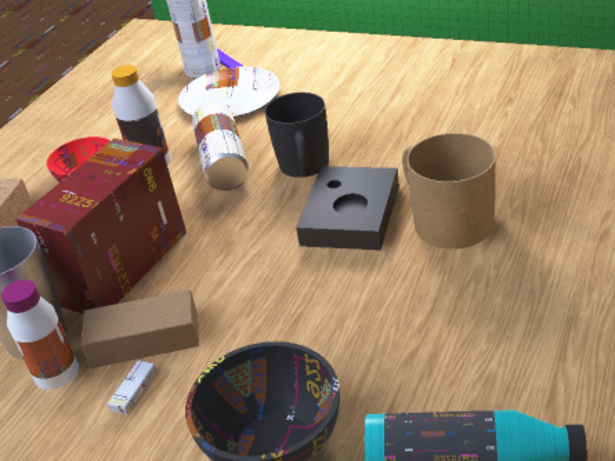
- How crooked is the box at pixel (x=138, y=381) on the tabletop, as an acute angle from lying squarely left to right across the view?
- Around 68°
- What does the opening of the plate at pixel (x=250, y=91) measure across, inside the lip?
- Around 138 millimeters
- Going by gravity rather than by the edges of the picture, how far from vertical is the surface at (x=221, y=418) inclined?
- Around 35°
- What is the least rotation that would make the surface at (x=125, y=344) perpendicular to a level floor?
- Around 1°
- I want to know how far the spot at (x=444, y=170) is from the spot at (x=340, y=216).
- Around 125 millimeters
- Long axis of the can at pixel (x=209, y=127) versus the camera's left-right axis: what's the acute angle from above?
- Around 78°
